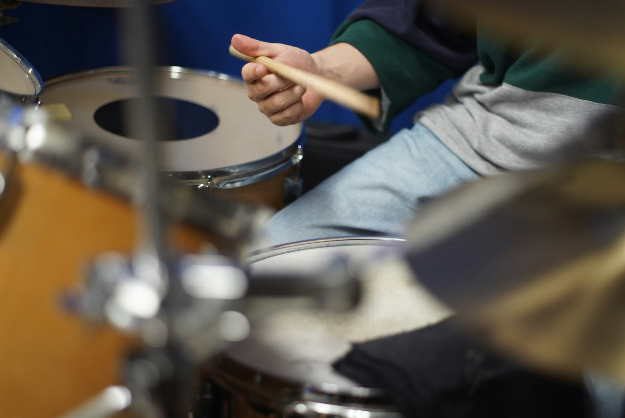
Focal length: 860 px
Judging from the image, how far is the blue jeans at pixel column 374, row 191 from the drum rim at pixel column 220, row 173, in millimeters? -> 217
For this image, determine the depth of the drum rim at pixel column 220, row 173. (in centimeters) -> 114.9
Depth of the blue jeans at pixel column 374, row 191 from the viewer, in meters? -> 1.197
